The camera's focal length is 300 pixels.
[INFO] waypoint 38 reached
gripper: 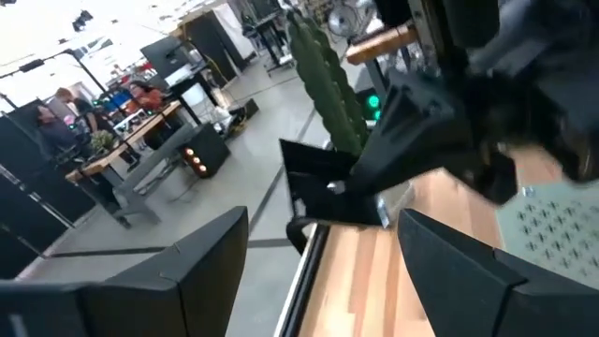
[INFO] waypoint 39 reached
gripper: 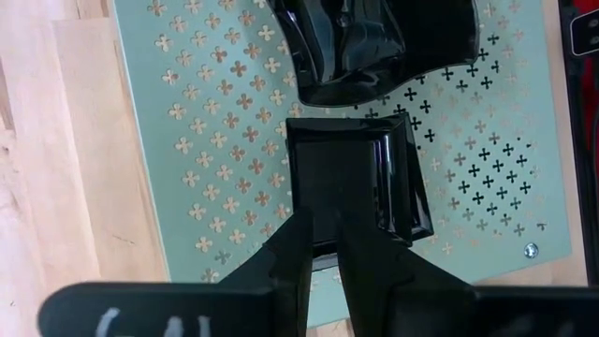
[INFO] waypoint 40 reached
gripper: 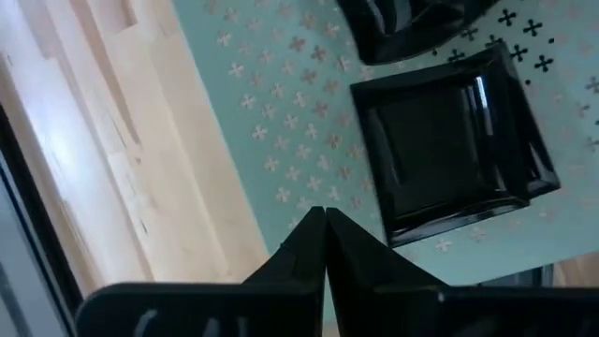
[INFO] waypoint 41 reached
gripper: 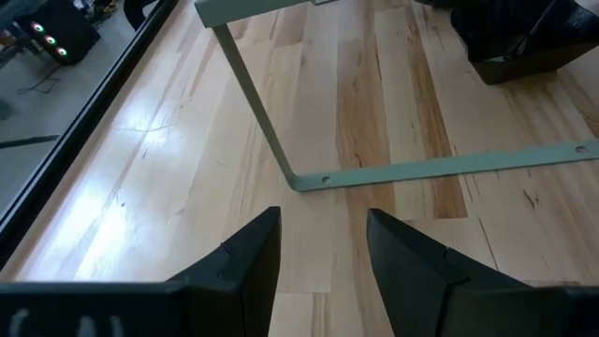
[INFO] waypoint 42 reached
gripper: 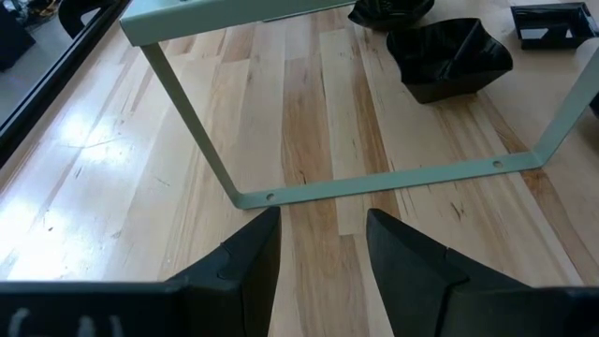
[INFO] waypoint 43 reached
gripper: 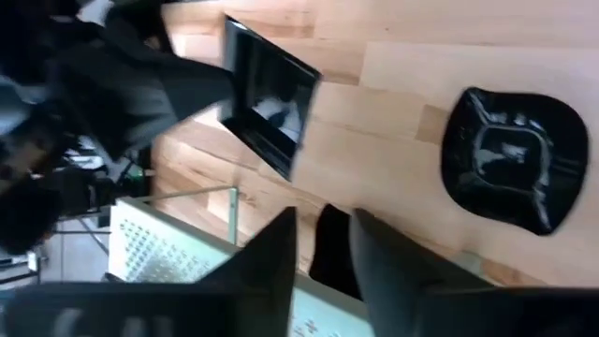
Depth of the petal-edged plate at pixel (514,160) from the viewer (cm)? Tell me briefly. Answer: 21.9 centimetres or so.
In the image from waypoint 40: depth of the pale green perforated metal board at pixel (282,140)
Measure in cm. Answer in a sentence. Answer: Its depth is about 14.6 centimetres.
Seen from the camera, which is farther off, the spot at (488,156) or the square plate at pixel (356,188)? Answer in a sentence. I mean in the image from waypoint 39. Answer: The spot at (488,156) is the farther one.
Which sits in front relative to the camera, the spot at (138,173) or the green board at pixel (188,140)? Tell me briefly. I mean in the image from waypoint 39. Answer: Should be the green board at pixel (188,140).
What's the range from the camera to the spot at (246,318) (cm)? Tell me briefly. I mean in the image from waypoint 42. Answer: Looks like 6.1 centimetres.
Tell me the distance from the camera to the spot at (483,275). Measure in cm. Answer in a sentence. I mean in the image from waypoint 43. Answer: The camera is 25.6 centimetres from the spot at (483,275).
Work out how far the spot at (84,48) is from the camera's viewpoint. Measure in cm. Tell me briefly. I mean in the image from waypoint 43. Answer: Around 15.6 centimetres.
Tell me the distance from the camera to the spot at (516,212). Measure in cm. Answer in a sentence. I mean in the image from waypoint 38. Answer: I'd estimate 43.5 centimetres.
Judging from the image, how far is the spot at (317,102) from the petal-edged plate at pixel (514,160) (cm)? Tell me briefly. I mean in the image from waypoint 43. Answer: About 21.3 centimetres apart.
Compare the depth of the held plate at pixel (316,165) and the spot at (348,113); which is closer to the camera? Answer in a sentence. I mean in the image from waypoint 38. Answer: It's the held plate at pixel (316,165).
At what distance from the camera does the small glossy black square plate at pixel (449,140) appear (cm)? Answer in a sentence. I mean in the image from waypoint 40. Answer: I'd say 13.6 centimetres.
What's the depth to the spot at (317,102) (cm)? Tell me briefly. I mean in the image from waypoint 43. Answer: Approximately 36.4 centimetres.
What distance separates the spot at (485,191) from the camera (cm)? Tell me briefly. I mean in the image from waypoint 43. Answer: 23.0 centimetres from the camera.
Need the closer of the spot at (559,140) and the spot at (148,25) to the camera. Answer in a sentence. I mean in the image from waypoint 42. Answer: The closer one is the spot at (148,25).
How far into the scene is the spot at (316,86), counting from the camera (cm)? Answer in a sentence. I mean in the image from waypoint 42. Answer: It's roughly 32.3 centimetres from the lens.
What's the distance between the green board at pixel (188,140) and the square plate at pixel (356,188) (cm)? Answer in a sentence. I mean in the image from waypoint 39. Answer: I'd say 8.1 centimetres.
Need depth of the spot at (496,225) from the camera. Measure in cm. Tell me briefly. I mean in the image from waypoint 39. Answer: 18.3 centimetres.
